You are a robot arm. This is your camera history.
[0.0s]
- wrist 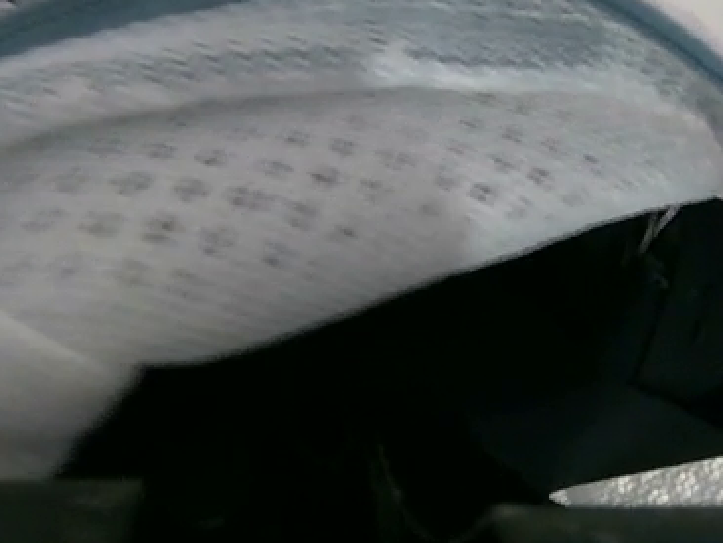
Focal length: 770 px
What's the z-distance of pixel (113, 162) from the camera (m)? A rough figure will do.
It's 0.09 m away.
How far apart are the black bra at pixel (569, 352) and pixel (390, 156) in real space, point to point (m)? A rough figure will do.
Close to 0.05 m.
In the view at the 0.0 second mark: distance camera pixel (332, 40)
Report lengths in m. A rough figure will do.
Roughly 0.09 m.
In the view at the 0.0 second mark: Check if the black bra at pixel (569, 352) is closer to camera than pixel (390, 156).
No.
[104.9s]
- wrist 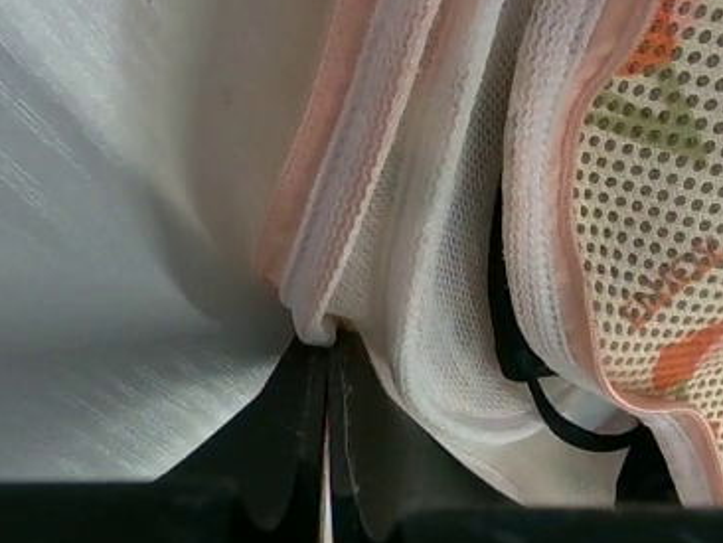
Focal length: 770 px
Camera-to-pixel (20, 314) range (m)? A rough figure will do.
Pixel (20, 314) sits about 0.10 m away.
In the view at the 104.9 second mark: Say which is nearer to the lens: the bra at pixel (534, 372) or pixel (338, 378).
Going with pixel (338, 378).
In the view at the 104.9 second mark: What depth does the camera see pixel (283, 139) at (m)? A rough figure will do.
The camera is 0.12 m from pixel (283, 139).
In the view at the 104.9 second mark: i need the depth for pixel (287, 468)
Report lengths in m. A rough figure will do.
It's 0.08 m away.
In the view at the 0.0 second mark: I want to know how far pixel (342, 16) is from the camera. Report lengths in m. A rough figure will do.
Roughly 0.09 m from the viewpoint.
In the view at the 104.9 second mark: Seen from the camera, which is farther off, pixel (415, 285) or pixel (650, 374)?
Pixel (650, 374) is farther.
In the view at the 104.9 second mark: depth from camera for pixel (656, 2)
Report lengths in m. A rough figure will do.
Roughly 0.12 m.
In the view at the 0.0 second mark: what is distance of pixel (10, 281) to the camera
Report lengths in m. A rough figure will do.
0.08 m from the camera.
